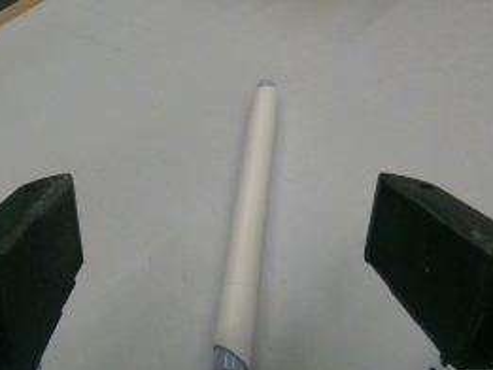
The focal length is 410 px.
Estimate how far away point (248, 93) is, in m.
0.23
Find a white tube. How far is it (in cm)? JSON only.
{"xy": [240, 278], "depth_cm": 14.9}
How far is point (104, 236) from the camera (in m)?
0.18
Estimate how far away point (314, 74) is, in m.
0.22
